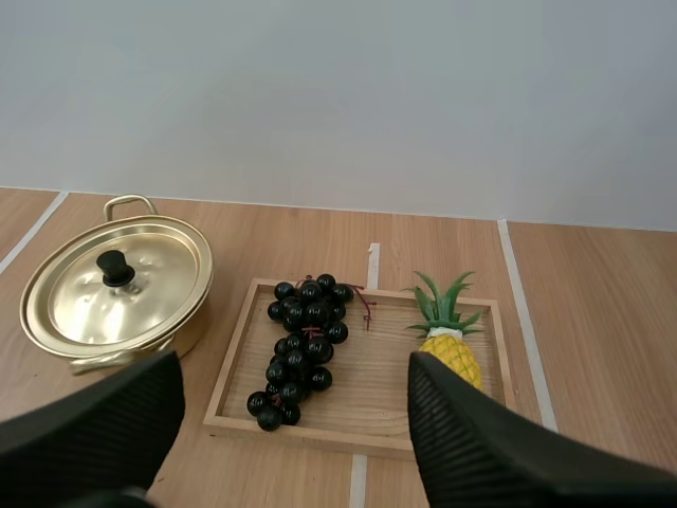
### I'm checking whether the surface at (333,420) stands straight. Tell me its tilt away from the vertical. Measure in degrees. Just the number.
89

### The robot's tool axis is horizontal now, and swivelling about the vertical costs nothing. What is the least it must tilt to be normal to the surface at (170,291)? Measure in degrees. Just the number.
84

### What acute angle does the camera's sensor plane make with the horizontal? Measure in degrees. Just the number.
43

